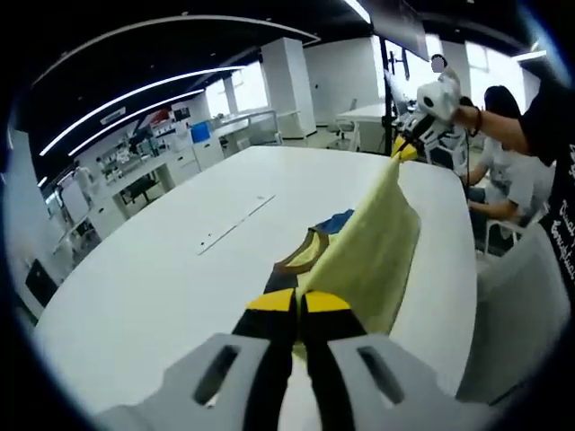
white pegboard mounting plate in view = No
white table position in the image = (153,278)
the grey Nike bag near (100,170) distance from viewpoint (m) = Not in view
range the surface at (297,113) to the surface at (261,61) (m) = 2.6
